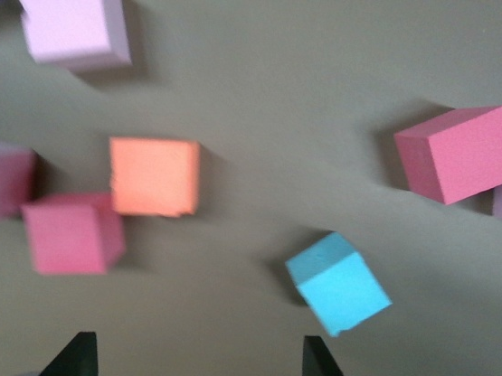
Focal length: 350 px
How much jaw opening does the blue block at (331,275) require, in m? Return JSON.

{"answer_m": 0.059}

